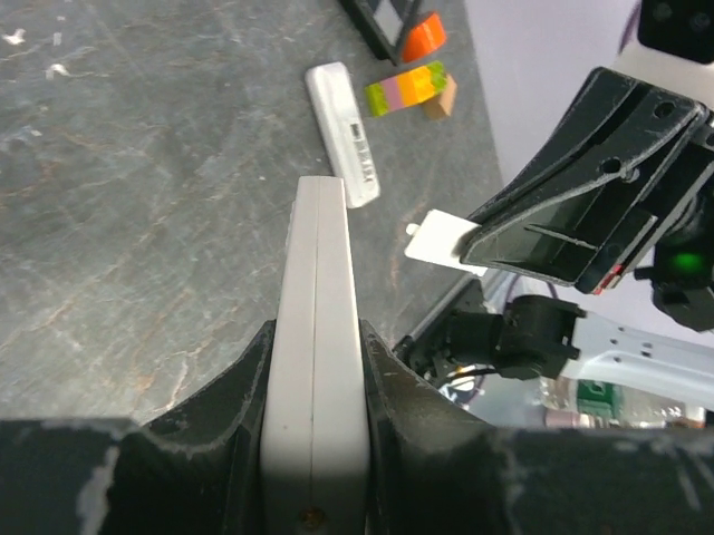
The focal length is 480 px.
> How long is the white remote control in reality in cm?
13.0 cm
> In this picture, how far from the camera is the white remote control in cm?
42.8 cm
